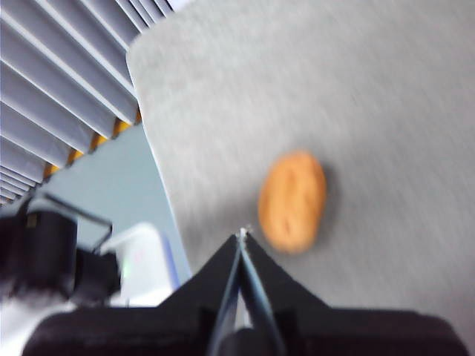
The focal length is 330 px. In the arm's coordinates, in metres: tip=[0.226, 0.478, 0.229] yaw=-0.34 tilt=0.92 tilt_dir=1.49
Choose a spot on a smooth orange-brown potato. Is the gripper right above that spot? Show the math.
Smooth orange-brown potato: at (293, 201)
Going straight down, the gripper lands at: (313, 310)
Offset right in the image ≈ -0.002 m
Offset up in the image ≈ 0.085 m
Image right, in the arm's axes = (cos(yaw), sin(yaw)) = (cos(-0.34), sin(-0.34)) = (0.943, -0.333)
Image up, in the arm's axes = (-sin(yaw), cos(yaw)) = (0.333, 0.943)
Move = offset right × image right + offset up × image up = -0.002 × (0.943, -0.333) + 0.085 × (0.333, 0.943) = (0.026, 0.081) m
New position = tip + move = (0.226, 0.478) + (0.026, 0.081) = (0.252, 0.559) m
Length of the move = √(0.026² + 0.081²) = 0.085 m
Lined up (within 0.02 m)? 0.085 ≥ 0.02, so no
